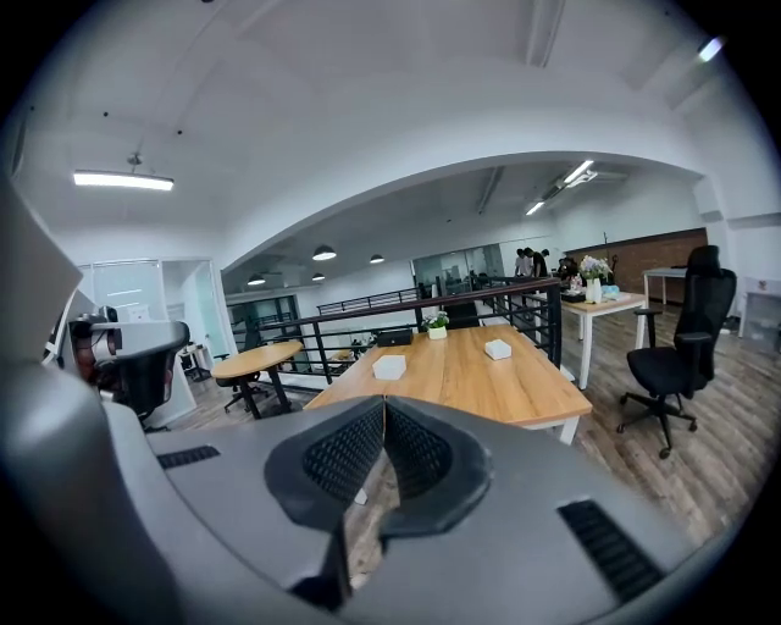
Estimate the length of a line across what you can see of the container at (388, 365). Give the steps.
Physical span ~ 16.0 cm
Edge pixels: (372, 368), (405, 368)
Span in the image = 405 - 372 = 33 px
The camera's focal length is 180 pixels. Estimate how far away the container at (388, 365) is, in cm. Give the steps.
Distance = focal length * physical span / span in the image = 180 * 16.0 / 33 = 87.3 cm
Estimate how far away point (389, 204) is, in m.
4.83
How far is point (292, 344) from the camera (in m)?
1.98
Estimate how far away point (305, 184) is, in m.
1.91
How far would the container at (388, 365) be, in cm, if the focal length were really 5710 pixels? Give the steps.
Distance = focal length * physical span / span in the image = 5710 * 16.0 / 33 = 2768.5 cm
